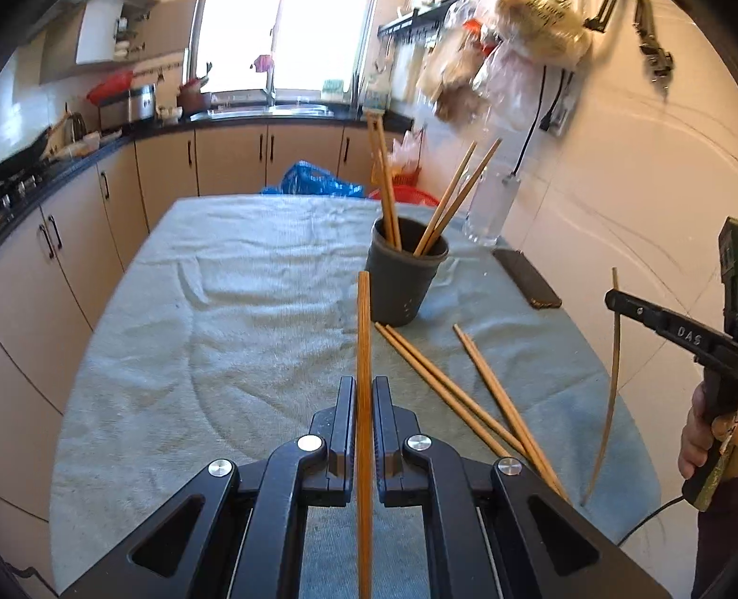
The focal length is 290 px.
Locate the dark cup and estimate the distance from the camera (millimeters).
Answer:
(405, 283), 291 millimeters

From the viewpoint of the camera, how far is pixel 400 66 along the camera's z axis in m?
1.268

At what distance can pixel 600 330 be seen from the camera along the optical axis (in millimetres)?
466

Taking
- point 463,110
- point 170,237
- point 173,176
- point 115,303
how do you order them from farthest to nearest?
point 173,176
point 463,110
point 170,237
point 115,303

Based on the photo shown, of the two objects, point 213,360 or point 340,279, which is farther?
point 340,279

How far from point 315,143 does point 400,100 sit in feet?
1.910

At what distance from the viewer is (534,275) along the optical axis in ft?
1.587

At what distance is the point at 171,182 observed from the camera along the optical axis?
1.156 m

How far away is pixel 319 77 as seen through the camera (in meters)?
1.472

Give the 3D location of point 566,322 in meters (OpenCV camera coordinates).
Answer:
(0.336, 0.037, 0.412)

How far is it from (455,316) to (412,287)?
10.4cm

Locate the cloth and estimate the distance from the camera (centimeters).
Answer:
(235, 326), 28.6 centimeters

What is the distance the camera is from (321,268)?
15.30 inches

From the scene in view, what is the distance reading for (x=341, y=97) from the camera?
1564mm

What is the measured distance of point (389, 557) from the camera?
5.88 inches

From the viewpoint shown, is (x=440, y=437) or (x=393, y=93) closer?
(x=440, y=437)

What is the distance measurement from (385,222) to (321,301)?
11.8 cm

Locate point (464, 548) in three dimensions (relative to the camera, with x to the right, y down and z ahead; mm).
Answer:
(19, 48, 38)

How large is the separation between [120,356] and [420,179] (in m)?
1.302
